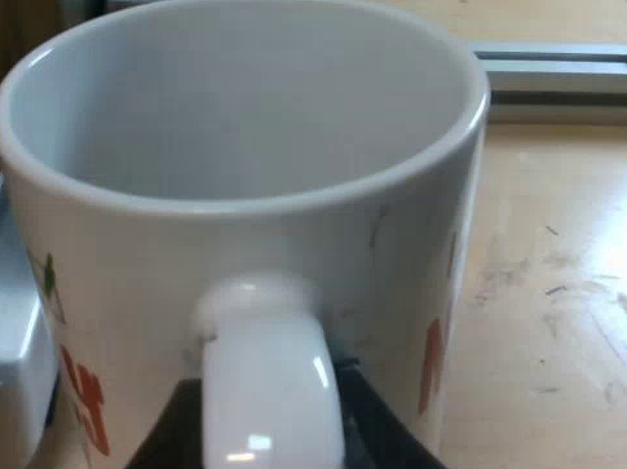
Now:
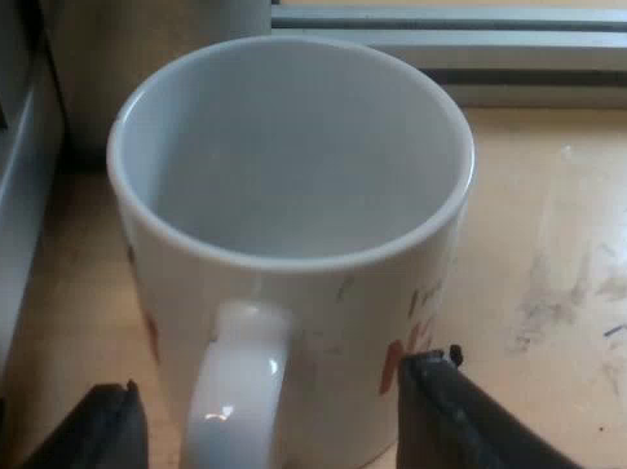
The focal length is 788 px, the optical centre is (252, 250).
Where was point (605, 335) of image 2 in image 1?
[547, 294]
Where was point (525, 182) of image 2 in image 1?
[487, 180]
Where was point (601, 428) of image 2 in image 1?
[542, 361]
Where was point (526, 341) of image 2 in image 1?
[484, 299]
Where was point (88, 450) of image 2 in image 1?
on the gripper
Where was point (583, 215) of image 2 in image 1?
[534, 205]
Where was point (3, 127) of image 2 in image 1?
hidden
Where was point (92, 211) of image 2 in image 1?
hidden
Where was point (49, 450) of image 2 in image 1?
on the gripper
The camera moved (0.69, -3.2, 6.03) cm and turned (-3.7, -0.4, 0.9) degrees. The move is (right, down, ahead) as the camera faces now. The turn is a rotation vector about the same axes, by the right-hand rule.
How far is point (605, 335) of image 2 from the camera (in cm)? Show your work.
In image 1: (547, 294)
Lens distortion: small
Corrected for the turn = (547, 294) rotated by (3.7, 0.4, -0.9) degrees = (553, 238)
Shift in y = 238 - 335 = -97 px
Pixels from centre = 238 - 250 = -12 px
Depth = (focal length * move down - pixels from centre * move ahead) / shift = (788 * (-3.2) - (-12) * 6.03) / (-97) = (-2521.6 - (-72.36)) / (-97) = -2449.24 / (-97) = 25.2 cm
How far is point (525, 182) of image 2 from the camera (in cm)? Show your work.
In image 1: (487, 180)
Lens distortion: small
Corrected for the turn = (487, 180) rotated by (3.7, 0.4, -0.9) degrees = (493, 124)
Shift in y = 124 - 182 = -58 px
Pixels from centre = 124 - 250 = -126 px
Depth = (focal length * move down - pixels from centre * move ahead) / shift = (788 * (-3.2) - (-126) * 6.03) / (-58) = (-2521.6 - (-759.78)) / (-58) = -1761.82 / (-58) = 30.4 cm
